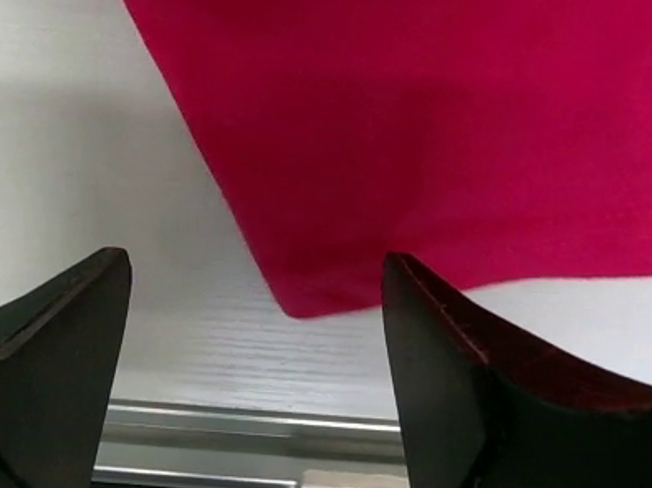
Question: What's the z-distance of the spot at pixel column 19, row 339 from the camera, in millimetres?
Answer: 89

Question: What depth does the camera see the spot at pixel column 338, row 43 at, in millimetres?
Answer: 129

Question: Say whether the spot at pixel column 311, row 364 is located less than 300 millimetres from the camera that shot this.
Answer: Yes

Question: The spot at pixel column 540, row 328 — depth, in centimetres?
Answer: 18.8

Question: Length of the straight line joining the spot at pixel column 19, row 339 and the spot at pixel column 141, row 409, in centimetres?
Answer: 13.1

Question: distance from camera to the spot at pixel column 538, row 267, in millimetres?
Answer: 171

